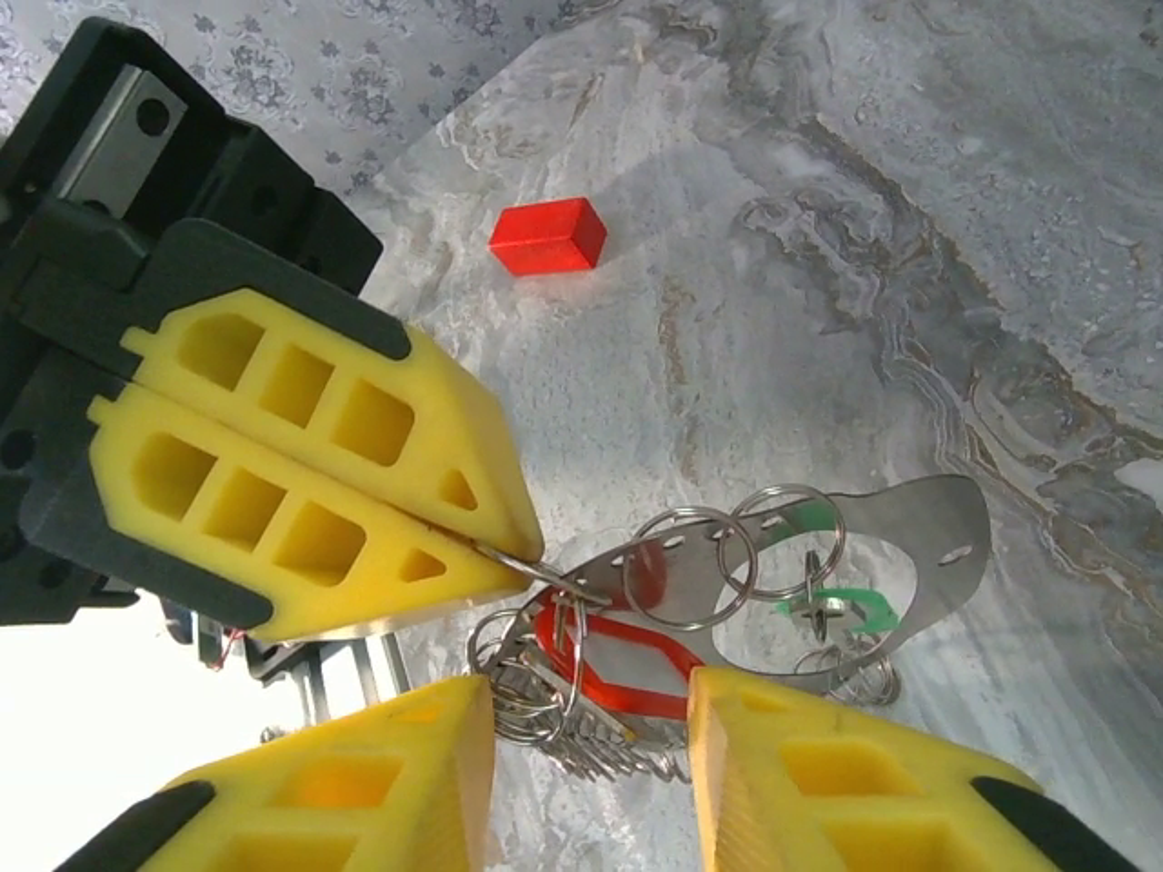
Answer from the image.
Input: Need to know how long the small red block is before moving on.
A) 0.069 metres
B) 0.045 metres
Output: A)
Input: Give your best guess for how wide the small red block is.
A) 0.020 metres
B) 0.040 metres
Output: B)
Input: What depth would a depth sensor at the camera report for the red-headed key?
A) 0.064 metres
B) 0.119 metres
Output: B)
Input: How much distance lies between the red-headed key at (627, 665) and the small red block at (546, 237), point to point?
A) 0.570 metres
B) 0.317 metres
Output: B)
